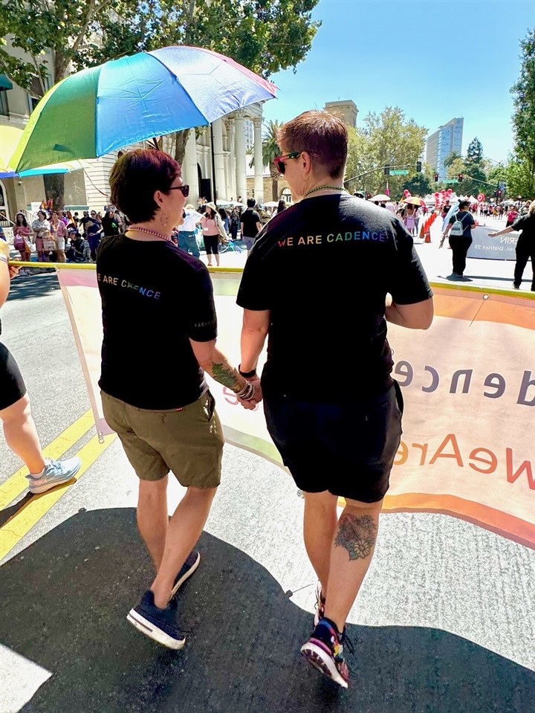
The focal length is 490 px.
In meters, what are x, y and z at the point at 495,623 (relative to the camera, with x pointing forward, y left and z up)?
(1.98, -0.93, -1.09)

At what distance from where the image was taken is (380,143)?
226 feet

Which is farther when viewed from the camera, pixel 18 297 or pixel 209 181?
pixel 209 181

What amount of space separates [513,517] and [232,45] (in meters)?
22.0

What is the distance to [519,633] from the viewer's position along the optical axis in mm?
1937

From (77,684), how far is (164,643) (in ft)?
1.06

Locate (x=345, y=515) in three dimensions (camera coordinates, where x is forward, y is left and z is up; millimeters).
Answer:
(1784, -286, -585)

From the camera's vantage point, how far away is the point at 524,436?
2.04 meters

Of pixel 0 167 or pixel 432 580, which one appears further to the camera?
pixel 0 167

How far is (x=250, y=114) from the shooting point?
159ft

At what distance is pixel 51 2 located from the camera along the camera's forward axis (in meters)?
16.0

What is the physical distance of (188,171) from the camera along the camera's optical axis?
4156cm

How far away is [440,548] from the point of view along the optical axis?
2428mm

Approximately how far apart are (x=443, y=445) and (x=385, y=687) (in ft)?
3.29

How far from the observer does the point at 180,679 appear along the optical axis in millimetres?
1760

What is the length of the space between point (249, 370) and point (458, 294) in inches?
37.5

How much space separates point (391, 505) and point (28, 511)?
79.7 inches

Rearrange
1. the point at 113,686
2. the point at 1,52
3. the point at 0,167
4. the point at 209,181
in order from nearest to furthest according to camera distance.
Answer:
the point at 113,686 → the point at 0,167 → the point at 1,52 → the point at 209,181

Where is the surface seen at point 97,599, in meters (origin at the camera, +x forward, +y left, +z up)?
(2.15, 0.75, -1.07)

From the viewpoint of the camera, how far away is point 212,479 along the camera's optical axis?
77.7 inches

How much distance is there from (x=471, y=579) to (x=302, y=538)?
81 cm

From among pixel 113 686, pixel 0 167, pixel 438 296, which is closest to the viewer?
pixel 113 686
